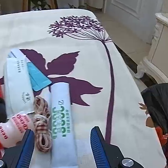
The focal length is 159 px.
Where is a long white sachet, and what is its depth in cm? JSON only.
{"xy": [63, 127], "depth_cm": 14.5}
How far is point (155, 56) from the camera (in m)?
0.87
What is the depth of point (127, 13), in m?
1.57
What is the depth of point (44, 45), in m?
0.25
